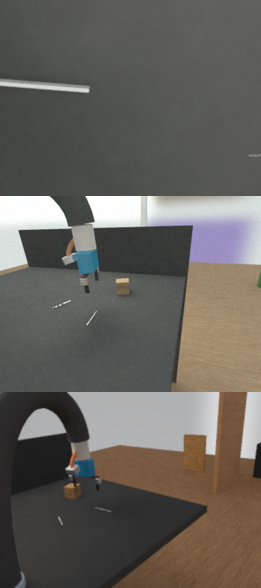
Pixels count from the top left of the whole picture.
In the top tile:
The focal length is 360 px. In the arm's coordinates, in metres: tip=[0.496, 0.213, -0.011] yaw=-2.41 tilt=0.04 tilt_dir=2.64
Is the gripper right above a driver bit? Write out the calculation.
Driver bit: pixel (15, 83)
Going straight down, the gripper lands at: (136, 71)
Gap right in the picture: about -0.059 m
Gap up in the picture: about -0.005 m
Picture right, in the arm's axes = (cos(yaw), sin(yaw)) = (cos(-2.41), sin(-2.41)) = (-0.744, -0.668)
Picture up, in the arm's axes = (-sin(yaw), cos(yaw)) = (0.668, -0.744)
Move = gap right * picture right + gap up * picture up = -0.059 * (-0.744, -0.668) + (-0.005) * (0.668, -0.744) = (0.041, 0.043) m
Goal = tip + move = (0.496, 0.213) + (0.041, 0.043) = (0.537, 0.256) m
Length of the move = sqrt(0.041^2 + 0.043^2) = 0.059 m
Lined up (within 0.02 m)? 0.059 >= 0.02, so no
